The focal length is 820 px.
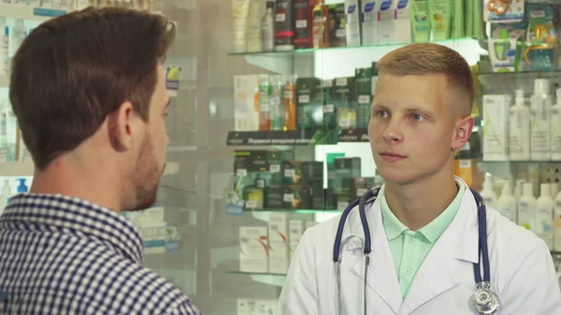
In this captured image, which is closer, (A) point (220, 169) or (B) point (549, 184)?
(B) point (549, 184)

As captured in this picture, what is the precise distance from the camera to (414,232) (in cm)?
255

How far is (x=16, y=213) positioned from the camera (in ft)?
4.34

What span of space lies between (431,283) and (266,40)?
2.92 m

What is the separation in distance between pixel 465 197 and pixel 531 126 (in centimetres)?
202

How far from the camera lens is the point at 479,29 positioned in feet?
14.8

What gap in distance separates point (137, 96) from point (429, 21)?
11.6 ft

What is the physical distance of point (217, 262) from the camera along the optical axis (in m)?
5.27

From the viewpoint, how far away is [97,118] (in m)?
1.33

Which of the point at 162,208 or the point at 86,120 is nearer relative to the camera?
the point at 86,120

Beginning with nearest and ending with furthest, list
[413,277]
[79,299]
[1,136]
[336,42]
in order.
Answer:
1. [79,299]
2. [413,277]
3. [1,136]
4. [336,42]

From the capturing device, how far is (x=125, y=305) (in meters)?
1.22

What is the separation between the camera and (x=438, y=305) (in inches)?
96.2

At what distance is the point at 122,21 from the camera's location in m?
1.38

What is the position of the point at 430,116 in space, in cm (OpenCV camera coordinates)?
(47, -13, 256)

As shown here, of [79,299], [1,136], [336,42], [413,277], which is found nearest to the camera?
[79,299]

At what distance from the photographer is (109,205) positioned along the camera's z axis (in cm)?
136

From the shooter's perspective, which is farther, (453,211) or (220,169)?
(220,169)

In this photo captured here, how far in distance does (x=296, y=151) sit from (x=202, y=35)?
0.97m

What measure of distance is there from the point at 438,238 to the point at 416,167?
23 cm

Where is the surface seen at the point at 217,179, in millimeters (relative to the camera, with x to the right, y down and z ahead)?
(-400, 142, 5223)

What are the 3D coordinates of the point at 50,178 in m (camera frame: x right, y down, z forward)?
(-0.37, 0.03, 1.34)

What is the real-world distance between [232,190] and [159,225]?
1.64 ft
